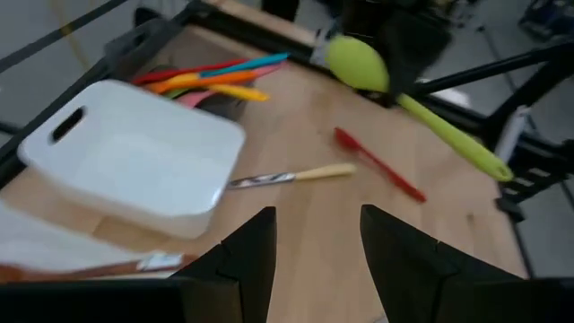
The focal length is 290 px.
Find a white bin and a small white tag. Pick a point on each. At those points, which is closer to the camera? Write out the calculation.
White bin: at (140, 162), depth ≈ 38.6 cm
Small white tag: at (160, 260), depth ≈ 23.9 cm
Depths: 23.9 < 38.6
Answer: small white tag
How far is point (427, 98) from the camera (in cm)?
67.9
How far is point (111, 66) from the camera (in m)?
0.395
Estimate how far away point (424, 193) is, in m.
0.506
